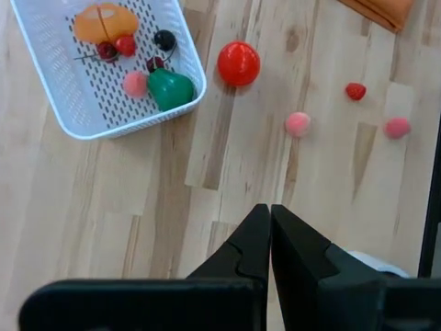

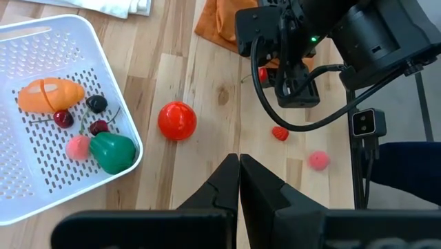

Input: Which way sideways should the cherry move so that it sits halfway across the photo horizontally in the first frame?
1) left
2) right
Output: 2) right
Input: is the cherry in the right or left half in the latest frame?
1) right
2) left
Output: 2) left
